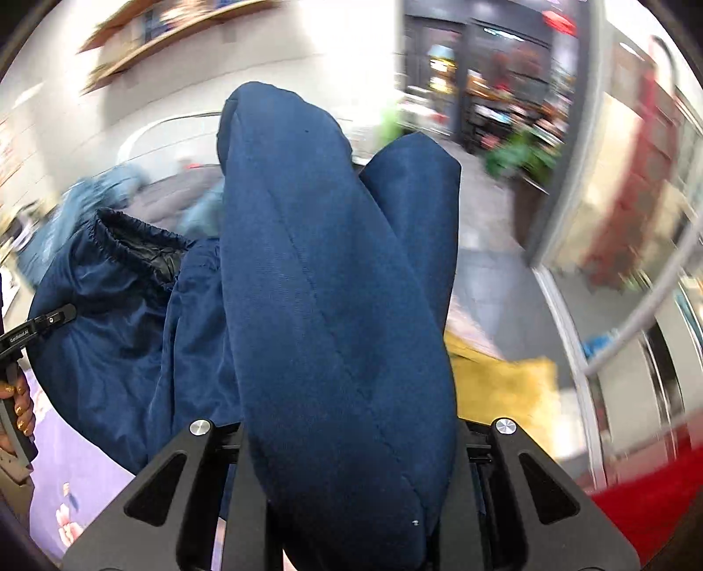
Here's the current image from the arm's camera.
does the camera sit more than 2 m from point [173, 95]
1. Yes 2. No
2

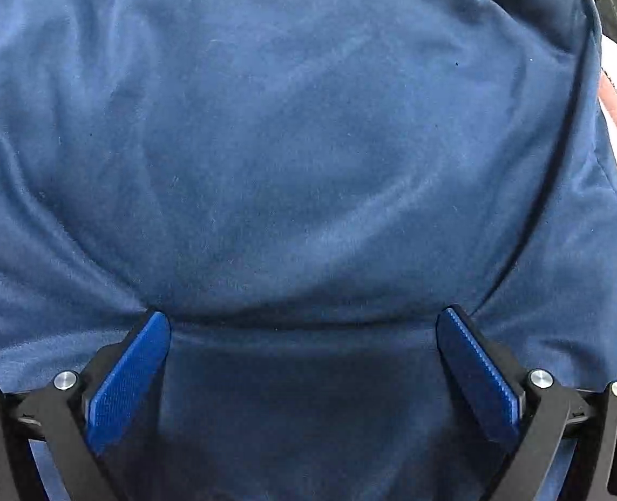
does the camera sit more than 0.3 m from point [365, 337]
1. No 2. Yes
1

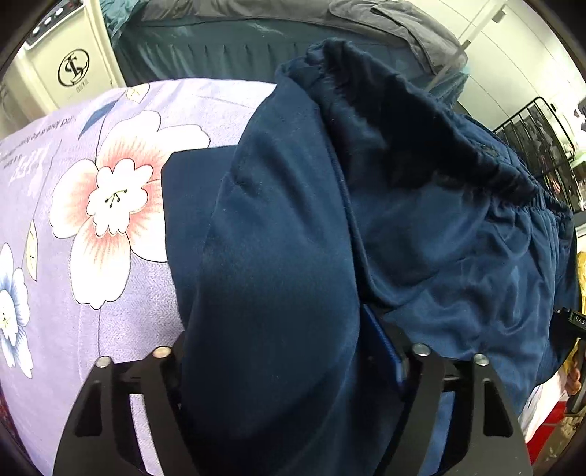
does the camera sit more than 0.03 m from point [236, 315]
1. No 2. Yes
2

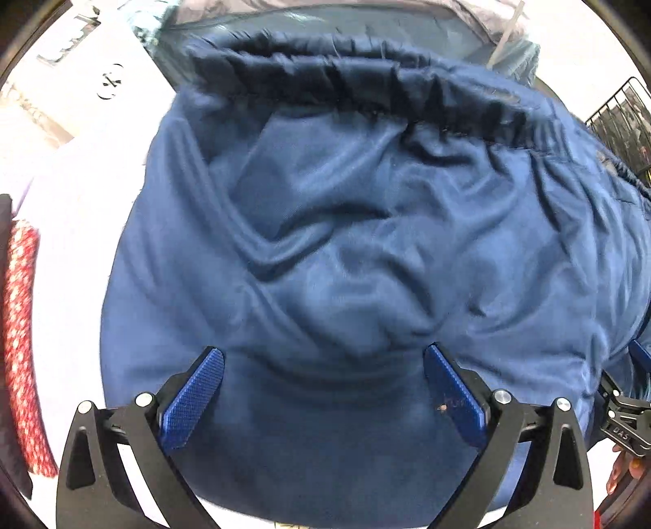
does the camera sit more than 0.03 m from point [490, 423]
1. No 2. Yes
2

